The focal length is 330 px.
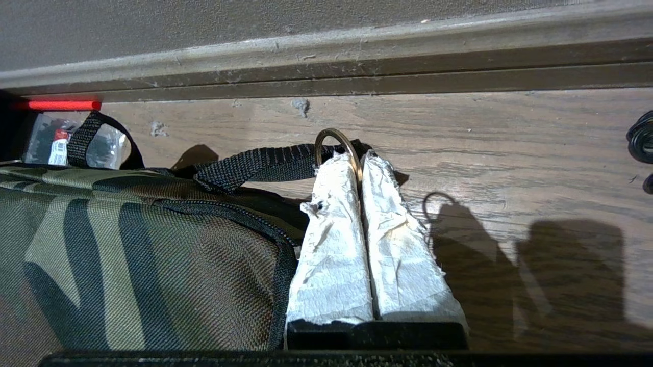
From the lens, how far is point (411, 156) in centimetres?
27.4

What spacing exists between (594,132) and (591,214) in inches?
2.20

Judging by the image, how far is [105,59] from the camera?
0.36 meters

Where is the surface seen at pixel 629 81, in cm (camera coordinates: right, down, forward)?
(19.3, -6.7, 21.0)

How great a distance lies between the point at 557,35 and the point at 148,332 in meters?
0.26

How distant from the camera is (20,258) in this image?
16.5cm

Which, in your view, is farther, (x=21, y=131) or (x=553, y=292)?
(x=21, y=131)

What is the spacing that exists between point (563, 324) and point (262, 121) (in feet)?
0.99

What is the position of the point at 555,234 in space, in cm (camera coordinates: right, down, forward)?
(15.3, 3.2, 22.2)

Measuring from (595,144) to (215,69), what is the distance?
31.2 centimetres

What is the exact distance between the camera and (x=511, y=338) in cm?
22.4

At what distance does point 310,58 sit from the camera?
0.26 m

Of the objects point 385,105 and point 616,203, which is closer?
point 616,203

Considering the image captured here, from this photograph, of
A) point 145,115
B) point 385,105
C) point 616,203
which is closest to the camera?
point 616,203

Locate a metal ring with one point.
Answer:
(333,139)

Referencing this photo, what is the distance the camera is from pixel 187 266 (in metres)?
0.13

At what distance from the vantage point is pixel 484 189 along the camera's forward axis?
9.66 inches

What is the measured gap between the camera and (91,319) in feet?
0.47
